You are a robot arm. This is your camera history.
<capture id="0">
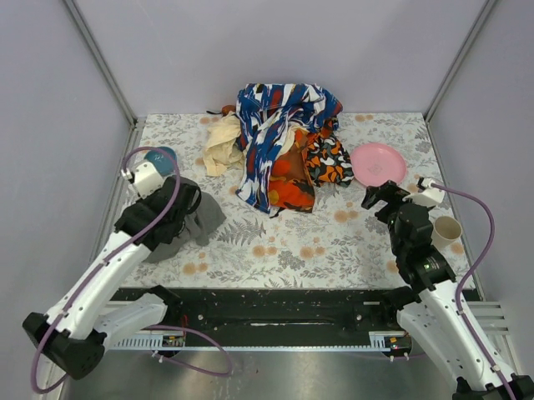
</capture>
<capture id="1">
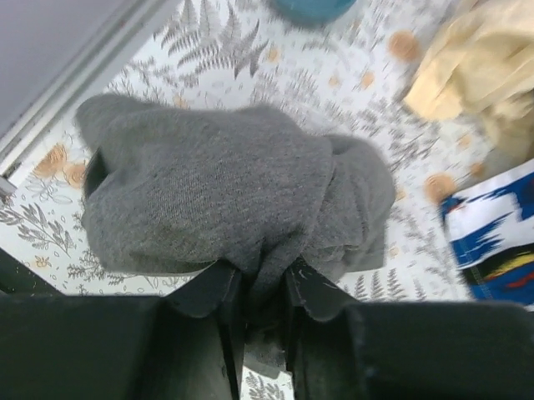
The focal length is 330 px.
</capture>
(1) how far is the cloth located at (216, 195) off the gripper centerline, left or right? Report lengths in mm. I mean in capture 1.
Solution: Left: 15 mm
